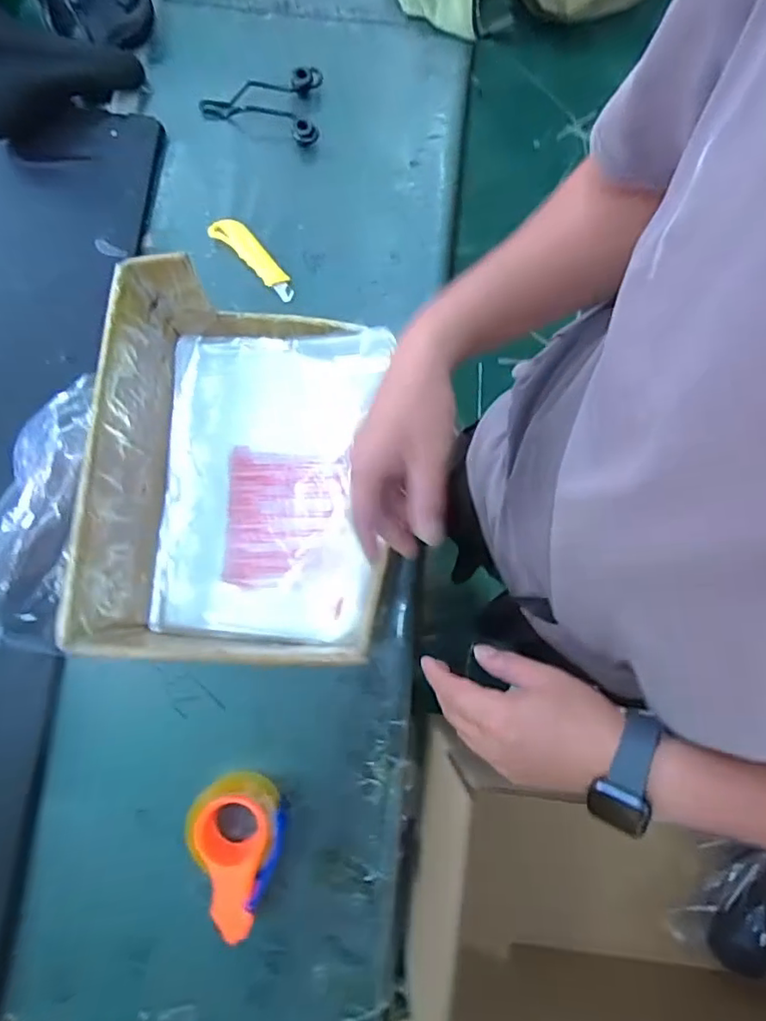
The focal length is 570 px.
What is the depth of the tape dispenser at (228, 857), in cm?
68.7
